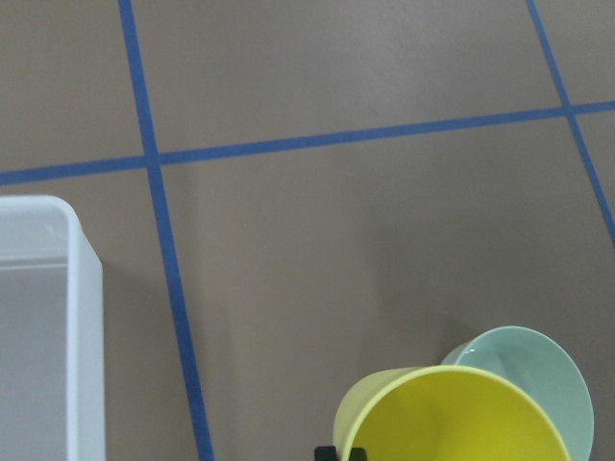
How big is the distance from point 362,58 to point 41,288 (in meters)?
0.32

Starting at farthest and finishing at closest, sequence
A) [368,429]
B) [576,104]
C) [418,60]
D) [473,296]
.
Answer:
[576,104] → [418,60] → [473,296] → [368,429]

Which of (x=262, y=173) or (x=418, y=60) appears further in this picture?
(x=418, y=60)

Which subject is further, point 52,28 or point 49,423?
point 52,28

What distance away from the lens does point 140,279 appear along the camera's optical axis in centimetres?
31.8

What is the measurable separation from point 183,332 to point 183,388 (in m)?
0.04

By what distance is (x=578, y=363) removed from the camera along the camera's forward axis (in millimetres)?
381

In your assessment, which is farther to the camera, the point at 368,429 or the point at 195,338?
the point at 195,338

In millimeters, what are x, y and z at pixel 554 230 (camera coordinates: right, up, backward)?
(225, 2, -407)

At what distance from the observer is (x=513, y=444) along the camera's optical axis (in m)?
0.20

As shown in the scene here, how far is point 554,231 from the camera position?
0.41m

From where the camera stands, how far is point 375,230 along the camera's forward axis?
367 millimetres

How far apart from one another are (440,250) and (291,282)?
13.1cm

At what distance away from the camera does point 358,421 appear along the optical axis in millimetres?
167

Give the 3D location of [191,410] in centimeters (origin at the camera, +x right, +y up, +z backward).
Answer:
(-7.9, -12.1, -30.5)

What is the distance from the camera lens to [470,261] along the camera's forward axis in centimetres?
38.0

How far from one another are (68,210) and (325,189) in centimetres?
19.6

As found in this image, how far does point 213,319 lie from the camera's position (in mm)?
322

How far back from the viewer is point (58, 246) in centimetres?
28.9

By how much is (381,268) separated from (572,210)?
0.663 ft

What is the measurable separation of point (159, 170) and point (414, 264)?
21.5 cm

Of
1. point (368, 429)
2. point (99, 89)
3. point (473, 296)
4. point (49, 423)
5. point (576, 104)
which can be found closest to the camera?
point (368, 429)

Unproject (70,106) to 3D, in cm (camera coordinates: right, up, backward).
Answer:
(-17.9, 9.6, -33.6)
